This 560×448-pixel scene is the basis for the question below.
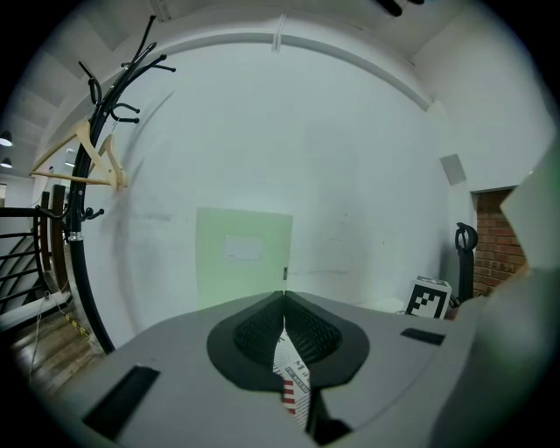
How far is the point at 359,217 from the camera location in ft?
1.494

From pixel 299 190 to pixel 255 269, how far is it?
0.913ft

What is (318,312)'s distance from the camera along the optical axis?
7.2 centimetres

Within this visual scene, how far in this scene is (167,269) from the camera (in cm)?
36.4

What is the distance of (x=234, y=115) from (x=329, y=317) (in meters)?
0.595

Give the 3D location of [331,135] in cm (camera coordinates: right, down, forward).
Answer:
(19.3, -35.1, 43.9)

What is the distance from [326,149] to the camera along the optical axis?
437 mm

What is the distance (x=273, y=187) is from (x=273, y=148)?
14.1 cm

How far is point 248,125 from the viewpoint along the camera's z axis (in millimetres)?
397

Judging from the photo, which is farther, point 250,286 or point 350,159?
point 350,159

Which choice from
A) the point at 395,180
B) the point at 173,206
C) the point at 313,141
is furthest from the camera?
the point at 395,180

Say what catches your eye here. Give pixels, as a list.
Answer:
- wooden hanger (97, 158)
- printed cover (290, 381)

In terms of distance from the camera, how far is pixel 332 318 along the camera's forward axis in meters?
0.064

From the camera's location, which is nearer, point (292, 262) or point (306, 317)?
point (306, 317)

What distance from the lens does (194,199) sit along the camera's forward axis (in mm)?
378

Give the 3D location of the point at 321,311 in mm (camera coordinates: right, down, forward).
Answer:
(25, 55, 74)

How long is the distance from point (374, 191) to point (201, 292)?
0.693m

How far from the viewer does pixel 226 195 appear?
0.392 metres
